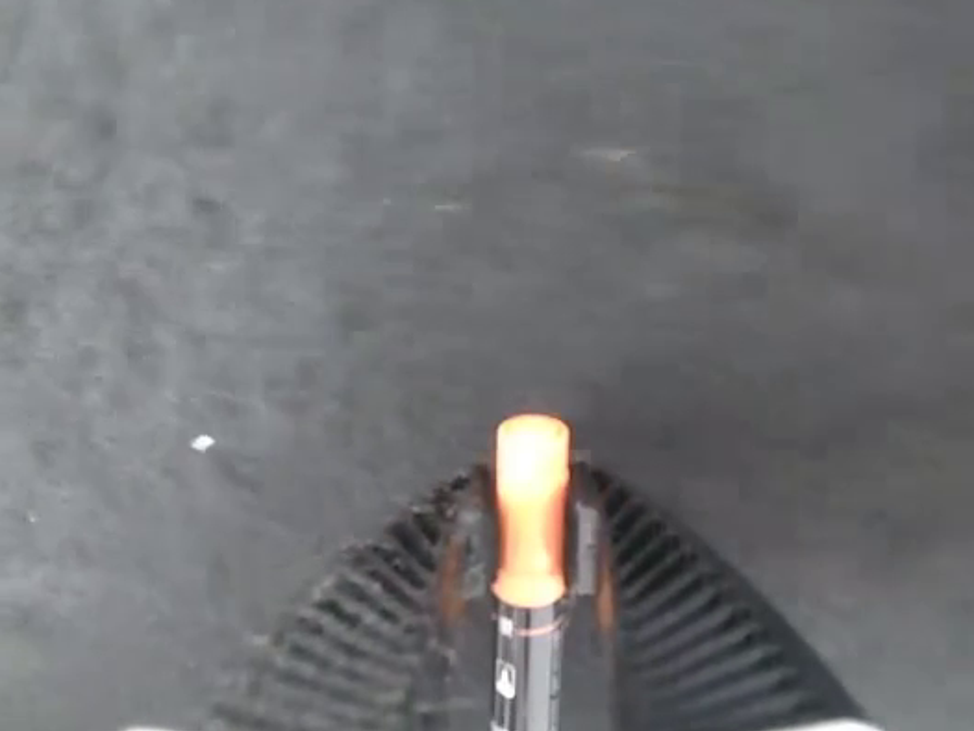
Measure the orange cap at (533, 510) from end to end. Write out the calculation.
Real size ≈ 3.0 cm
Opposite edges: (533, 415), (533, 607)
Size in pixels = 607 − 415 = 192 px
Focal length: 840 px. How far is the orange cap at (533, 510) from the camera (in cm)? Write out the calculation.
Depth = focal length × real size / size in pixels = 840 × 3.0 / 192 = 13.1 cm
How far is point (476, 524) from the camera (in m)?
0.118
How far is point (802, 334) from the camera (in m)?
0.129
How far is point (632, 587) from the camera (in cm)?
10.4
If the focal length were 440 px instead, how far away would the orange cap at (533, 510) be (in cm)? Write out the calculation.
Depth = focal length × real size / size in pixels = 440 × 3.0 / 192 = 6.9 cm
